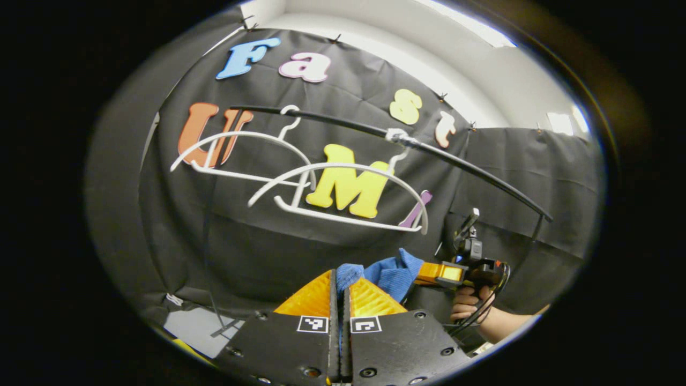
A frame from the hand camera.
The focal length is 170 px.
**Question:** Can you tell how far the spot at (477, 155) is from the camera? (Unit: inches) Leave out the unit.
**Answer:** 30.0

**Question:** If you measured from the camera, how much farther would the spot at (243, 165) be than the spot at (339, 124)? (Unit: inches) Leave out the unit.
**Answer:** 10.2

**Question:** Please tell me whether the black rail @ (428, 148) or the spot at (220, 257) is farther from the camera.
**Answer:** spot at (220, 257)

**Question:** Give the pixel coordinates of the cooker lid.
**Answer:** not in this picture

